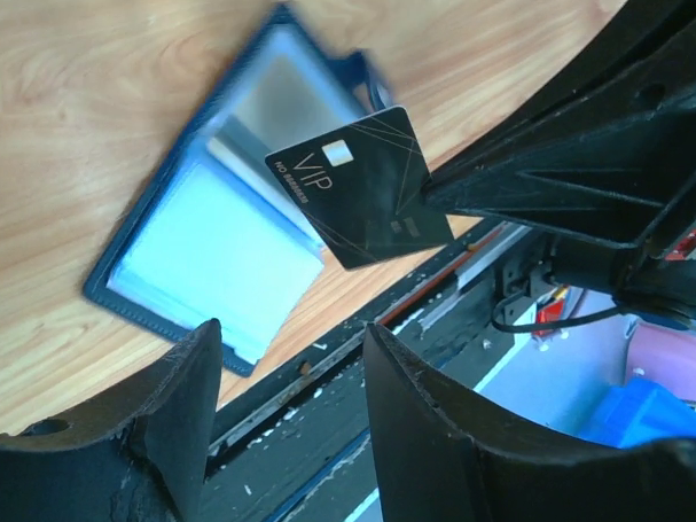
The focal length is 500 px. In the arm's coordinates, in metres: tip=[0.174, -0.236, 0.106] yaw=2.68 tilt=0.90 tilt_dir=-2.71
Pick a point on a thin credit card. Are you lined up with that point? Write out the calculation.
Thin credit card: at (353, 173)
Where the gripper would land, going straight down: (165, 274)
Offset right in the picture ≈ 0.050 m
Offset up in the picture ≈ 0.045 m
Picture right, in the arm's axes = (cos(yaw), sin(yaw)) = (cos(2.68), sin(2.68)) = (-0.895, 0.445)
Picture up, in the arm's axes = (-sin(yaw), cos(yaw)) = (-0.445, -0.895)
Move = offset right × picture right + offset up × picture up = 0.050 × (-0.895, 0.445) + 0.045 × (-0.445, -0.895) = (-0.065, -0.018) m
New position = tip + move = (0.174, -0.236) + (-0.065, -0.018) = (0.109, -0.254) m
Distance to move = √((-0.065)² + (-0.018)²) = 0.067 m
Lined up (within 0.02 m)? 0.067 ≥ 0.02, so no
